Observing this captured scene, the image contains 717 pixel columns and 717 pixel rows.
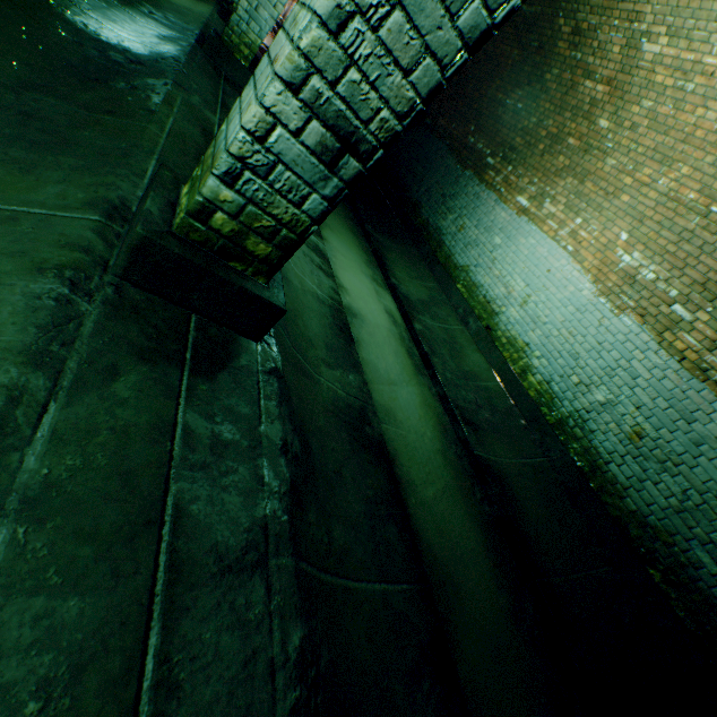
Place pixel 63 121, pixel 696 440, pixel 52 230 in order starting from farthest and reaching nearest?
1. pixel 696 440
2. pixel 63 121
3. pixel 52 230

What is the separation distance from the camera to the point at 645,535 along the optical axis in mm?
3848

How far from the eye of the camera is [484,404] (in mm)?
4979

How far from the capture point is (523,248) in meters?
6.26

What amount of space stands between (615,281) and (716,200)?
126cm

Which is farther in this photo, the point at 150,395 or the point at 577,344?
the point at 577,344

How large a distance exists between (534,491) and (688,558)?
1440 mm

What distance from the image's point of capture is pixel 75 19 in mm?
3251

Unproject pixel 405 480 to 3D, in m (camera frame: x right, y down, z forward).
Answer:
(0.37, 0.95, 2.83)

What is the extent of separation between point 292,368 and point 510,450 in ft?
11.6

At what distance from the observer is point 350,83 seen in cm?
114

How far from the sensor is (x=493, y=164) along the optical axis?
7487 millimetres

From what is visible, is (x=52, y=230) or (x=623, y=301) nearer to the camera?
(x=52, y=230)

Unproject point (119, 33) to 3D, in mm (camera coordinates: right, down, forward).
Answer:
(-2453, -3330, 3717)

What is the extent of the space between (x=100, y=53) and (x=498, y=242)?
6.01m

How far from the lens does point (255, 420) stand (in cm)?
140

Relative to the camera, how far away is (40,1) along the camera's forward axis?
9.91 ft

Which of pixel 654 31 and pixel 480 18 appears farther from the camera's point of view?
pixel 654 31

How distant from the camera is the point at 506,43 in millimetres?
7464

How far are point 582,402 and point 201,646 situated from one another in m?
5.10

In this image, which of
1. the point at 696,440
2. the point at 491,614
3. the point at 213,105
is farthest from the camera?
the point at 696,440

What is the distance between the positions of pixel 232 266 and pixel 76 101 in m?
1.86

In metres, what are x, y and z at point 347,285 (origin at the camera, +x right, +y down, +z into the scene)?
(-0.14, -0.94, 4.67)
